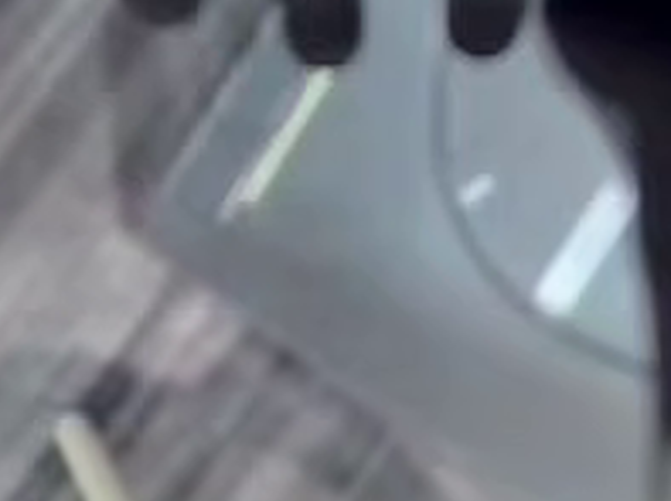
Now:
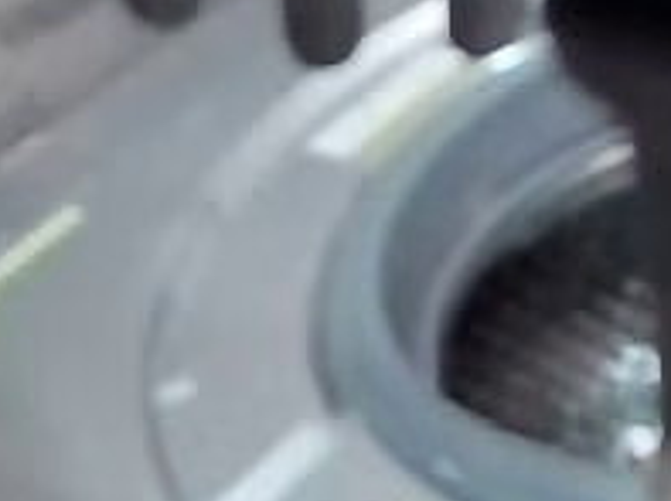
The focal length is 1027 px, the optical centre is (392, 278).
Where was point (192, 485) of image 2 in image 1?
[516, 271]
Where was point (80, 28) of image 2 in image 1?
out of view
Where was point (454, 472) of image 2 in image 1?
out of view
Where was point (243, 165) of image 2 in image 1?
out of view
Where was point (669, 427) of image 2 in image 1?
on the gripper
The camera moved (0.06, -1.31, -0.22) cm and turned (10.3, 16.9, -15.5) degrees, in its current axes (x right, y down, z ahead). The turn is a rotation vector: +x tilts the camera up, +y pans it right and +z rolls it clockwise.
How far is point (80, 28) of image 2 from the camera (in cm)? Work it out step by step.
Same point in image 1: out of view, so can't triangulate
Depth by eye ≈ 64.7 cm
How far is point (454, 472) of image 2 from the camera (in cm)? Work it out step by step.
Same point in image 1: out of view, so can't triangulate
Depth by eye ≈ 31.8 cm
